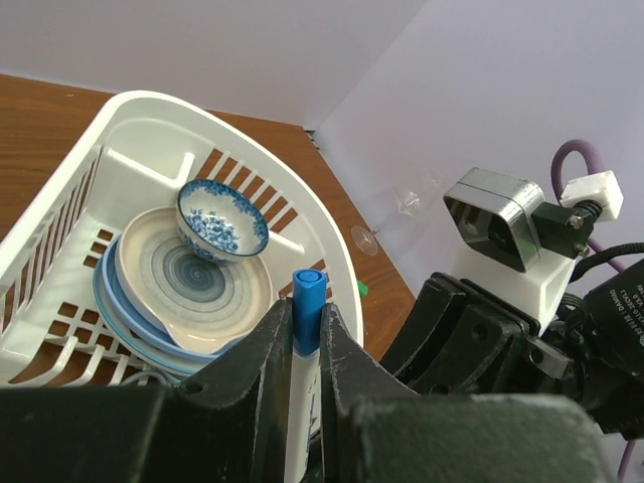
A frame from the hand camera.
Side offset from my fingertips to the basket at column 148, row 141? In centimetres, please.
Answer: left: 20.6
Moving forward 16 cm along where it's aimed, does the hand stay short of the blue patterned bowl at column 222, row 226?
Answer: Yes
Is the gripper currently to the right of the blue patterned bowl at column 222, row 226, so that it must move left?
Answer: Yes
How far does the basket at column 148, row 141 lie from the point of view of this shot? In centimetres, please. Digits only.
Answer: 46.8
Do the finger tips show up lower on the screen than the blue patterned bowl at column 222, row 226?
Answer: Yes
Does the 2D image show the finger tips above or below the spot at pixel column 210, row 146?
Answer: Below
